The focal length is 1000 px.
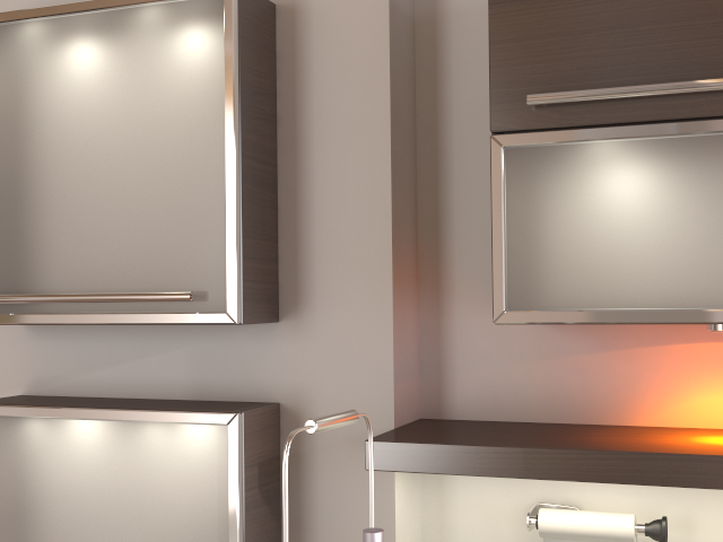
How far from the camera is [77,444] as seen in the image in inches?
72.6

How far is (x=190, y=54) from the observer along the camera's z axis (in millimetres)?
1772

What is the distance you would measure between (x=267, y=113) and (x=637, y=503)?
970mm

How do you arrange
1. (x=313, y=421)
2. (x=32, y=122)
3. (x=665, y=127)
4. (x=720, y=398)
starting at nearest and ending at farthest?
(x=313, y=421) → (x=665, y=127) → (x=720, y=398) → (x=32, y=122)

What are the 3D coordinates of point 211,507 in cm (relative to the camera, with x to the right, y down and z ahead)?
(-26, 41, 174)

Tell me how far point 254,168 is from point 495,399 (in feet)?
2.03

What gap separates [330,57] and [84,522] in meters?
0.97

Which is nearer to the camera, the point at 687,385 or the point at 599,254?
the point at 599,254

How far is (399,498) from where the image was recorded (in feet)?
5.93

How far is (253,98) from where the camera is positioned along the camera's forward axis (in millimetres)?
1796

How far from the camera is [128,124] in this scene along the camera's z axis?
1816 mm

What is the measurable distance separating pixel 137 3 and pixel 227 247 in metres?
0.48

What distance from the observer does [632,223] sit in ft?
4.90

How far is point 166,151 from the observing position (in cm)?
179

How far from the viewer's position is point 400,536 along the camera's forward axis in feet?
5.93

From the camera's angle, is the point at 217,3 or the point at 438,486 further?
the point at 438,486

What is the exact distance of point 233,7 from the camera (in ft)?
5.70

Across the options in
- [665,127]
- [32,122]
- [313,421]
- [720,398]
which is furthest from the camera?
[32,122]

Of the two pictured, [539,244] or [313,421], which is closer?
[313,421]

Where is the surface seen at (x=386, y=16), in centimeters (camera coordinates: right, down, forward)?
(5, -46, 181)

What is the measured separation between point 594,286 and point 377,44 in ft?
2.03

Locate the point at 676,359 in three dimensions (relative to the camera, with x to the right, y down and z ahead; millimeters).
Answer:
(554, 156, 1762)

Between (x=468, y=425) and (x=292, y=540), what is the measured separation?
0.39 m
